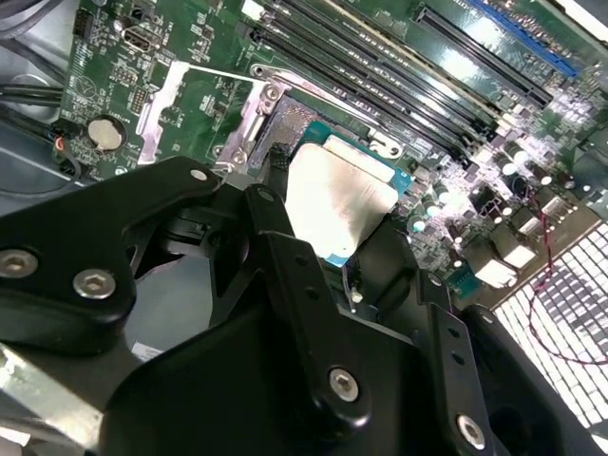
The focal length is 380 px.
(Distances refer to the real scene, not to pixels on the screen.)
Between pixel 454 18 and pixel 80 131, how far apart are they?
0.225 m

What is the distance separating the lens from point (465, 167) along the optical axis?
0.723 feet

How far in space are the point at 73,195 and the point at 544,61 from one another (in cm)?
22.5

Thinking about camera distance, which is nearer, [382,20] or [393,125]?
[382,20]

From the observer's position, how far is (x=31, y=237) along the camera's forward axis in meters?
0.063

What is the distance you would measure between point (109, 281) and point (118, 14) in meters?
0.191

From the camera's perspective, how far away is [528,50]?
7.74 inches

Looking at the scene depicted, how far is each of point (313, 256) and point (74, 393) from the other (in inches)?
2.07

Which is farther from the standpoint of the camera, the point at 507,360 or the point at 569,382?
the point at 569,382

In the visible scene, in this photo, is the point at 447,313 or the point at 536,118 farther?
the point at 536,118

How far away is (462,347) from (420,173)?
0.542ft

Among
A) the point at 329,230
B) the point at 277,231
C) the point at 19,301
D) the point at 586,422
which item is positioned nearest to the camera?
the point at 19,301

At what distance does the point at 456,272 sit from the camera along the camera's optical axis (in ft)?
0.940

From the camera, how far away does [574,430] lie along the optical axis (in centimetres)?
8.0

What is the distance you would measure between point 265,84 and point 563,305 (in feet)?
0.698

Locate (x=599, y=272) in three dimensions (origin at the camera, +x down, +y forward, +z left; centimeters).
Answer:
(2.6, 20.6, -16.5)

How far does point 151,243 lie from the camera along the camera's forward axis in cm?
9.9

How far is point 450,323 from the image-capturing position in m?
0.094

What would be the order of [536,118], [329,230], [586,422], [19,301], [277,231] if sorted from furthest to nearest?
[536,118] > [586,422] > [329,230] > [277,231] > [19,301]

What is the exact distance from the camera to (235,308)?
0.093m

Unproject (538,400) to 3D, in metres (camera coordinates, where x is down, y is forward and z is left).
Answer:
(0.040, 0.085, -0.054)

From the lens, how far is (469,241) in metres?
0.270

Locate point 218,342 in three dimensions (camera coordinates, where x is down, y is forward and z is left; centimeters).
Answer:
(2.1, 6.7, 1.5)
